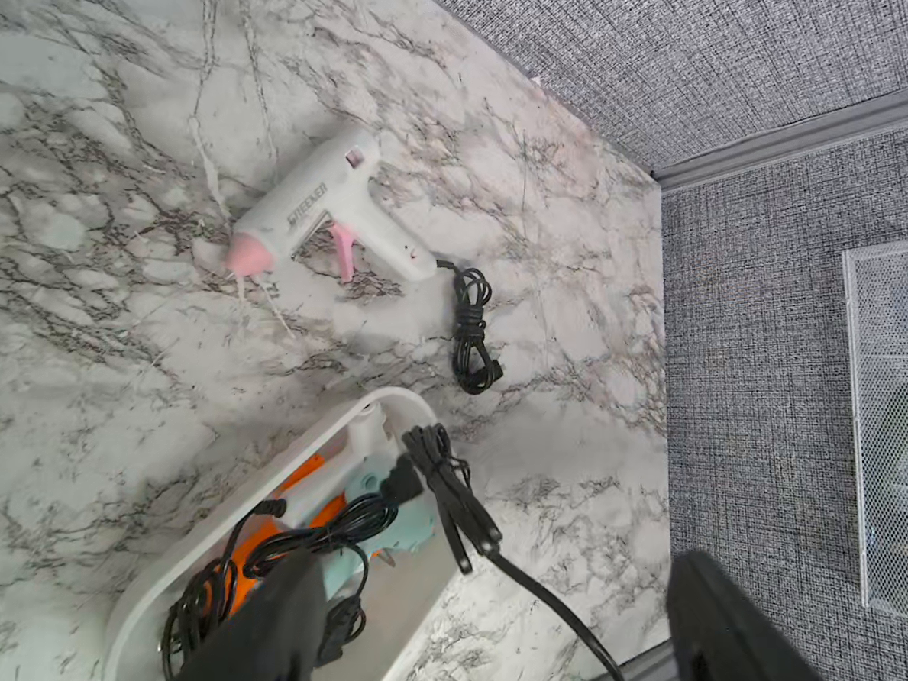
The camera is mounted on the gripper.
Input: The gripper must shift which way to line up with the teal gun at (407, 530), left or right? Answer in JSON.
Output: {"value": "left"}
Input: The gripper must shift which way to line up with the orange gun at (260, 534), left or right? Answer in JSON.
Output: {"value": "left"}
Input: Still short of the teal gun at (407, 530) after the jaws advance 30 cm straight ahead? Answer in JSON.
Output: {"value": false}
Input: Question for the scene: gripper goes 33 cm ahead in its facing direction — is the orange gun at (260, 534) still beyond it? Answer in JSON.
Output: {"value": false}
